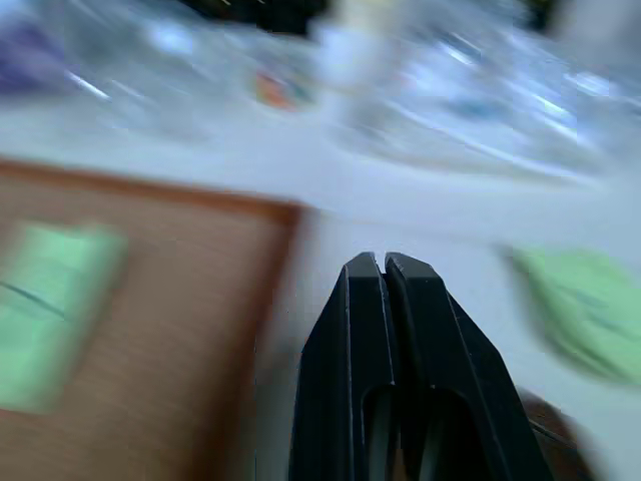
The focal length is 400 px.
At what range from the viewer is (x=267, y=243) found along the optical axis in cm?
21.6

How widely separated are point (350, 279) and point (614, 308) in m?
0.18

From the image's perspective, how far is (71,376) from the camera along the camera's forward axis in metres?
0.15

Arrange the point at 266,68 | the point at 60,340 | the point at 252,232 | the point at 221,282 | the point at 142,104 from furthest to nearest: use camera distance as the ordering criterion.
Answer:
the point at 266,68 > the point at 142,104 > the point at 252,232 > the point at 221,282 > the point at 60,340

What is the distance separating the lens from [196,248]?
21.0 centimetres

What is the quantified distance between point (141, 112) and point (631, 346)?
1.167ft

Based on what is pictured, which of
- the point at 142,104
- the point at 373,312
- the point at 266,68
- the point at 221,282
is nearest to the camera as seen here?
the point at 373,312

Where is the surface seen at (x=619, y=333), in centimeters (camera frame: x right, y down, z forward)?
(14.2, 4.4, 18.3)

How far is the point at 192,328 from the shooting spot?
0.567 ft

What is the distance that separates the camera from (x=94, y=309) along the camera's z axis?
0.578 ft

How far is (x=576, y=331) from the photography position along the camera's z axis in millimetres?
184

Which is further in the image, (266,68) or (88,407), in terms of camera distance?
(266,68)

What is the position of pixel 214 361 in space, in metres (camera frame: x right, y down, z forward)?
(-0.041, 0.050, 0.161)

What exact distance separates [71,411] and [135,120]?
0.24 metres

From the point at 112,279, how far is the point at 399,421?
0.17m

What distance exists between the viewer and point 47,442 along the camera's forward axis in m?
0.13

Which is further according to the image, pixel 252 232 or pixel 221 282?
pixel 252 232

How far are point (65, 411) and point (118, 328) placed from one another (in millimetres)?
37

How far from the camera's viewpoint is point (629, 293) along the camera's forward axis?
0.20 metres

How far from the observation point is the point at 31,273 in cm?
18.6

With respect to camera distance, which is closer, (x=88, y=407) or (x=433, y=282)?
(x=433, y=282)

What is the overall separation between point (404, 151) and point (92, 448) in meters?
0.27

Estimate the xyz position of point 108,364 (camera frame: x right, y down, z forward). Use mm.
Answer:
(-83, 50, 157)
